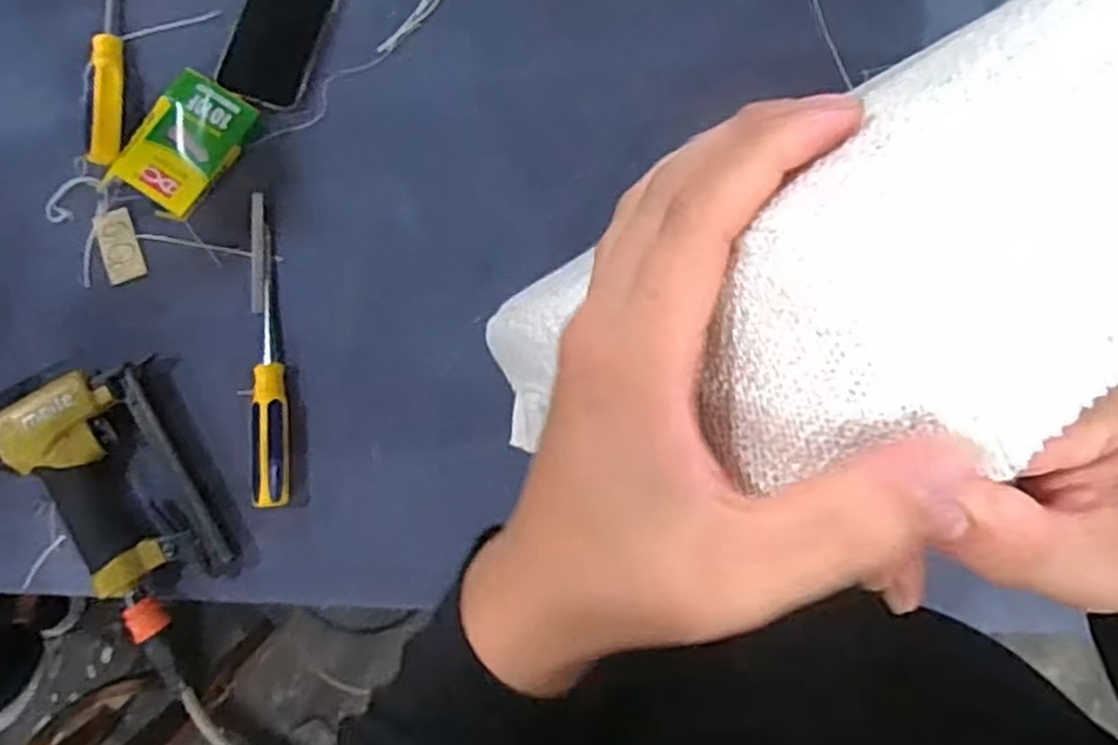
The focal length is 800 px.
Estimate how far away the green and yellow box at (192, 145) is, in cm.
66.9
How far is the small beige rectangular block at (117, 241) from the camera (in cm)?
67.8
